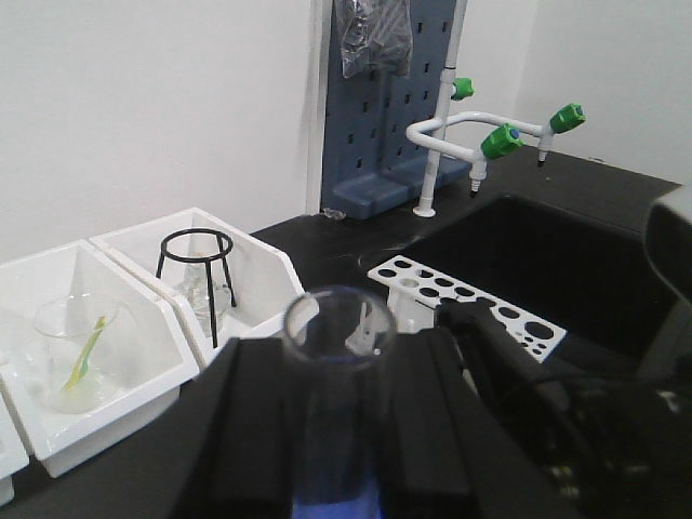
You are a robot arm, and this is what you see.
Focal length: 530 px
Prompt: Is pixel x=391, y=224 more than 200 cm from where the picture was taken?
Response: no

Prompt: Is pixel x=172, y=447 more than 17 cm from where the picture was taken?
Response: no

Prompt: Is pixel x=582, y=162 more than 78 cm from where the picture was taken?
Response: yes

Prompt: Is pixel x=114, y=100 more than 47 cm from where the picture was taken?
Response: yes

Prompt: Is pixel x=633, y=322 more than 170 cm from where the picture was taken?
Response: no

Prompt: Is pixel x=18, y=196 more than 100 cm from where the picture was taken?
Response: no

